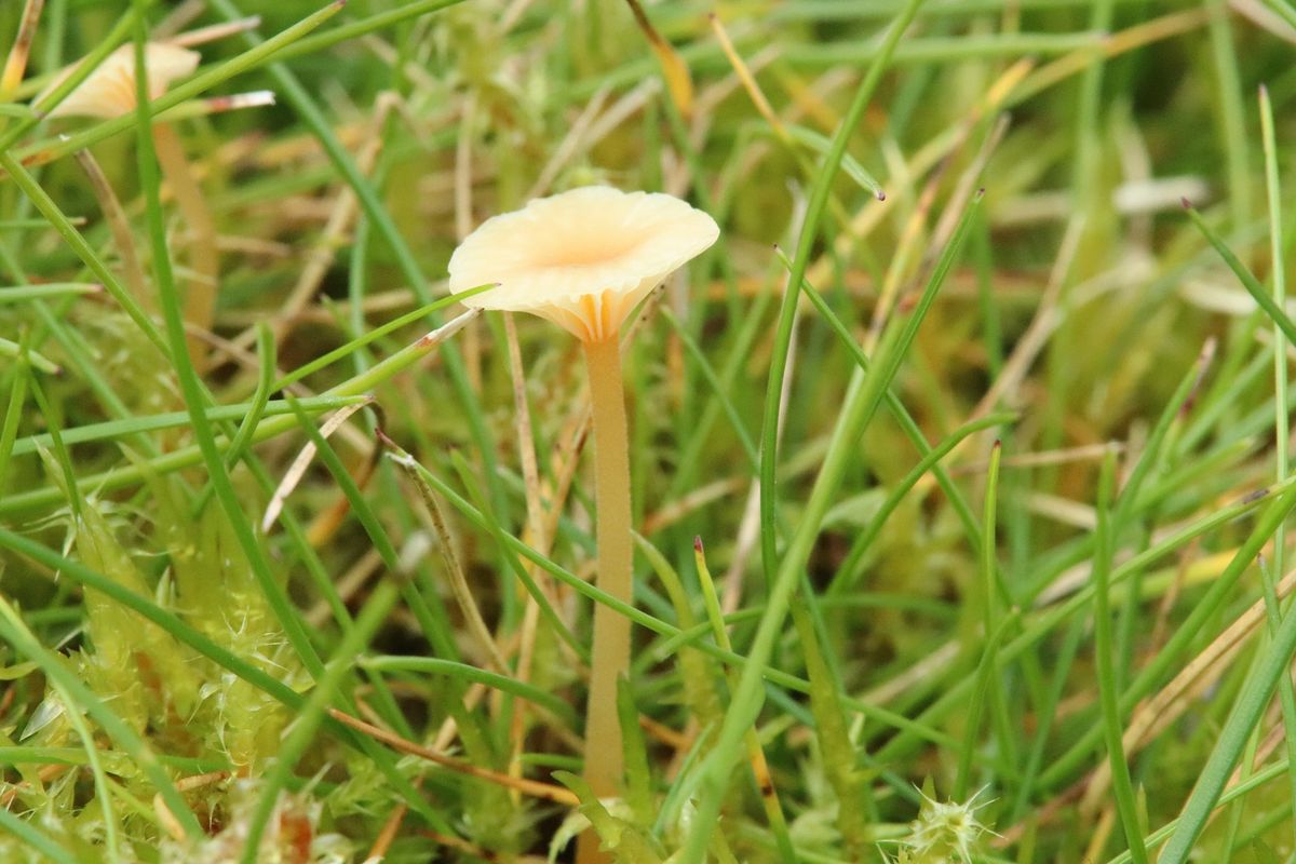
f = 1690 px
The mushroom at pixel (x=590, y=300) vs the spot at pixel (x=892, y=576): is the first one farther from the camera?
Nope
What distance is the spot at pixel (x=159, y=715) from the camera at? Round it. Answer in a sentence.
I'd say 8 cm.
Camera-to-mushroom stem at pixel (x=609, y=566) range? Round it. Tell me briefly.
8 cm or so.
